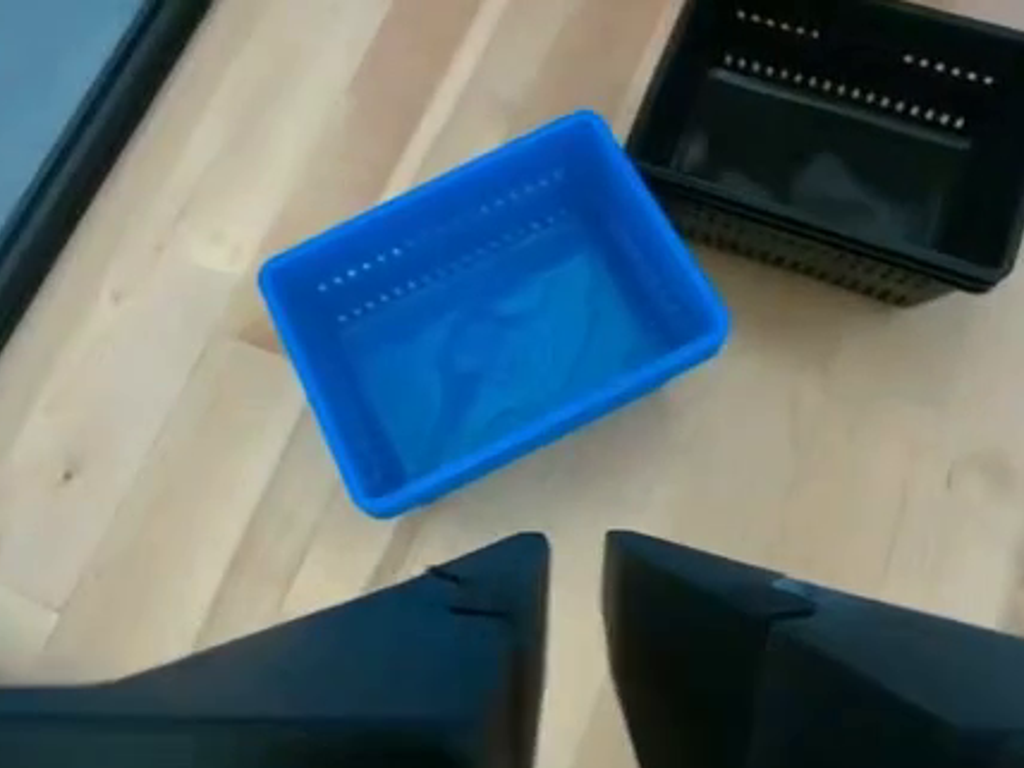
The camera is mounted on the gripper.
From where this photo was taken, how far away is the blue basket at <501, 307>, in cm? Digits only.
36.7
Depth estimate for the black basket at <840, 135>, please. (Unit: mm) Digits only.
385
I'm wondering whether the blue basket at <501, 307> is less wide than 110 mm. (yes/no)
no
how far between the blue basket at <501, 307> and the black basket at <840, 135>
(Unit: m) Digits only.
0.193
